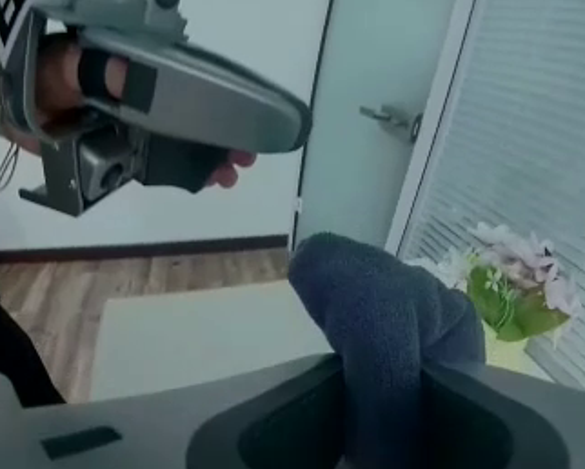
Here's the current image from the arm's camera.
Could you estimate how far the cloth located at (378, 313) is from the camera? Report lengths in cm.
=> approximately 9 centimetres
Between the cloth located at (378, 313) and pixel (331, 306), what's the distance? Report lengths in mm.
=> approximately 17 millimetres
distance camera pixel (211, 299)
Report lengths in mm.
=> approximately 426 millimetres
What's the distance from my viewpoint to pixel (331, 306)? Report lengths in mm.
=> approximately 94 millimetres
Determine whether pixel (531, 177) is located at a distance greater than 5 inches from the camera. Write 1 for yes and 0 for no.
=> 1
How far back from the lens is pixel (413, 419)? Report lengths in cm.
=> approximately 8 centimetres
